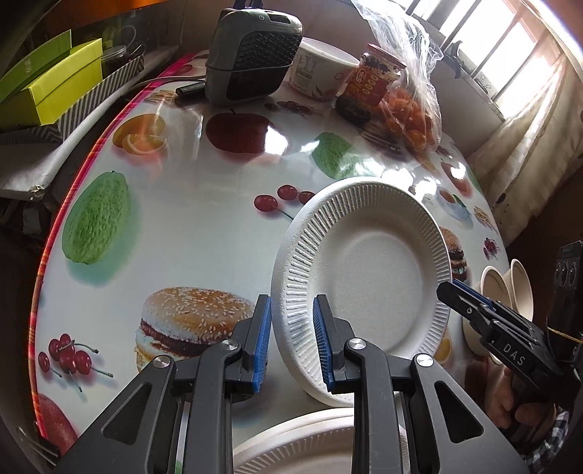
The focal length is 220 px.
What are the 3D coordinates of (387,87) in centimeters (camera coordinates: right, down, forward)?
(14.8, -23.9, 25.4)

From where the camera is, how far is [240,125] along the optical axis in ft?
0.759

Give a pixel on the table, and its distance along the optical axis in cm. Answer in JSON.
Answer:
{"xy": [204, 226], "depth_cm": 16.9}

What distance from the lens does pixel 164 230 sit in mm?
156

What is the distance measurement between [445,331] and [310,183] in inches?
8.91

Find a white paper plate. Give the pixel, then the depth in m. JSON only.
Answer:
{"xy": [367, 269], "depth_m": 0.155}

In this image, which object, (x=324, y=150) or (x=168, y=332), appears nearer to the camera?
(x=168, y=332)

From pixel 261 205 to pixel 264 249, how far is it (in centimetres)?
4.2

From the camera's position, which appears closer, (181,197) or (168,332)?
(168,332)

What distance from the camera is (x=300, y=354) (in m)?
0.115

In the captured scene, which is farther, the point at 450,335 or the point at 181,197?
the point at 450,335

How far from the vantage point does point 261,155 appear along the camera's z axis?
0.219 m

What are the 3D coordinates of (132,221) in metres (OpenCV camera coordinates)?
(-0.129, -0.019, 0.150)

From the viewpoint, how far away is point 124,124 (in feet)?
0.602

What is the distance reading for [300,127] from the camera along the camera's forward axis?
0.262 m

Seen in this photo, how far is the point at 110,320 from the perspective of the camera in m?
0.116

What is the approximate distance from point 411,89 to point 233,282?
0.415 metres

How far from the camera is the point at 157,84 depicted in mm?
231

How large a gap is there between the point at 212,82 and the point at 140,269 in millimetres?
213
